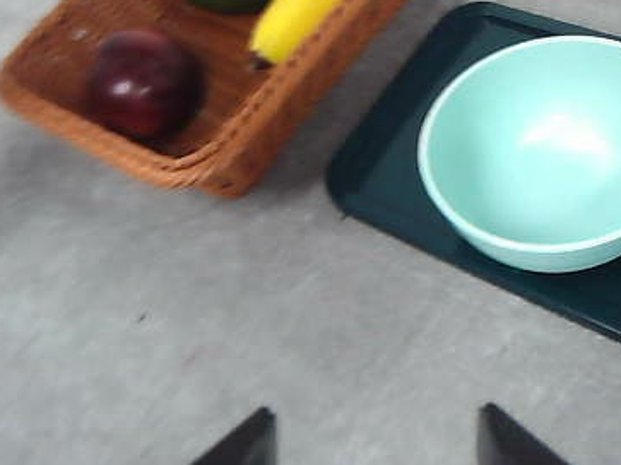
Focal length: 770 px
Q1. How far do I shift left or right to line up with the teal bowl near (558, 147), in inches? No need to be exact.
A1. The lateral offset of the teal bowl from the gripper fingertips is 4 inches right.

Q2. Looking at the image, is the basket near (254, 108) situated on the gripper's left or right?
A2. To center on the basket, the arm must translate left.

Q3. how far is the basket in front of gripper along the direction its pointing
Report lengths in inches. No need to be exact.
A3. The along-axis distance from the fingertips to the basket works out to 12 inches.

